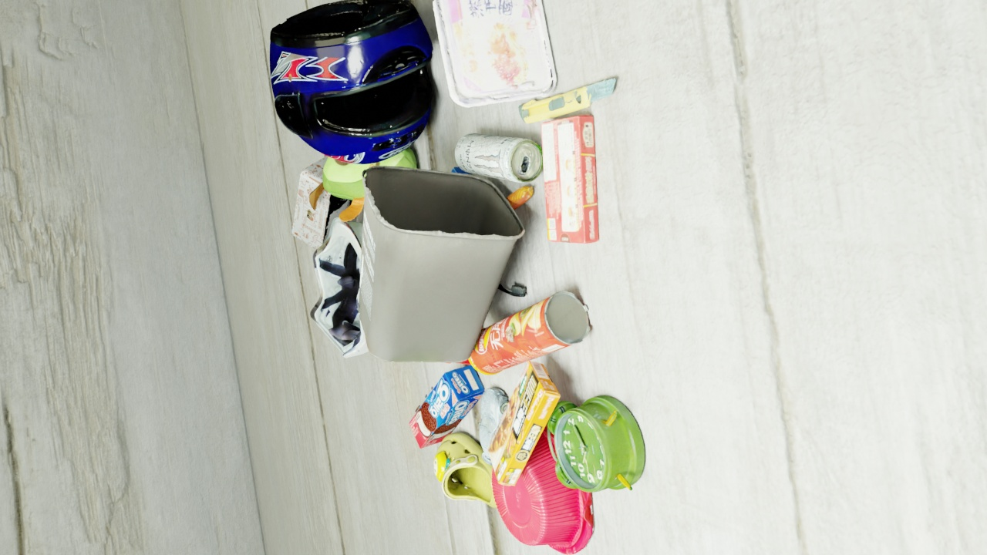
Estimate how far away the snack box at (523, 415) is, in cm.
94.0
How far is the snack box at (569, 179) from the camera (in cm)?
87.5
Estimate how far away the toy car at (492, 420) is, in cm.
110.5
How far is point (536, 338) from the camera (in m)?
0.927
